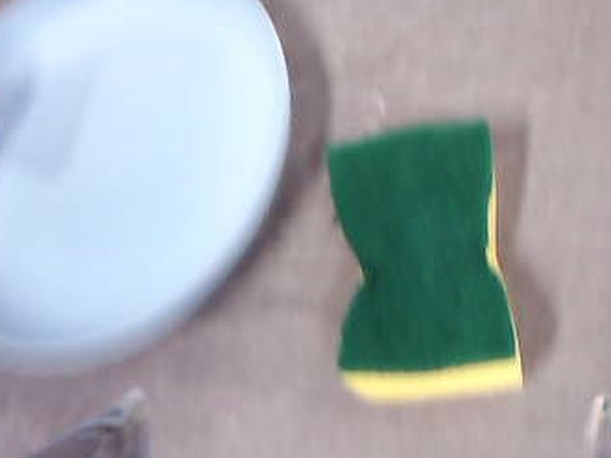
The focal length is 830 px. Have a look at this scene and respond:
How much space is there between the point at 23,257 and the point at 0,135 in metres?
0.072

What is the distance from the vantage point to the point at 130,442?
0.113 meters

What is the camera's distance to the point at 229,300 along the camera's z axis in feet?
1.221

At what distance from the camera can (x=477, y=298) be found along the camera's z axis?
29.7 centimetres

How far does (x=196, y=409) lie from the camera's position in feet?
1.180

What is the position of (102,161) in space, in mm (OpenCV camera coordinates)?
(-99, -33, 420)

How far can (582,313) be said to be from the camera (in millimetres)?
313

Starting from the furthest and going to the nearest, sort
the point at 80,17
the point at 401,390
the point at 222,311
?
the point at 80,17 > the point at 222,311 > the point at 401,390

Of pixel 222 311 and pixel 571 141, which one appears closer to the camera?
pixel 571 141

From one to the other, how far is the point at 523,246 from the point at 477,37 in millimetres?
103

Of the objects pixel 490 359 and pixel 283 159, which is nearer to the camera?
pixel 490 359

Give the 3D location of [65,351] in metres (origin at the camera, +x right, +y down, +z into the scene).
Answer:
(-0.104, 0.054, 0.372)

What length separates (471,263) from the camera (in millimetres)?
304

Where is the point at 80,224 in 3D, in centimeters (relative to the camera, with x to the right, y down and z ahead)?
(-10.8, -0.2, 41.2)

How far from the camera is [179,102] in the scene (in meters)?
0.415

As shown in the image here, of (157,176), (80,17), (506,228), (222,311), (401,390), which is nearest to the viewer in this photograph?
(401,390)

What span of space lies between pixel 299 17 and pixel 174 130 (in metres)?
0.082

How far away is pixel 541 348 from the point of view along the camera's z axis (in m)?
0.314

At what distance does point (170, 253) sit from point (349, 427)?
117 millimetres

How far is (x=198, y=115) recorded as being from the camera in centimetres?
40.7

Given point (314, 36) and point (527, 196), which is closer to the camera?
point (527, 196)

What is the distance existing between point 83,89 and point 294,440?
21.6 cm

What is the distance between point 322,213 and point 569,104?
0.116m
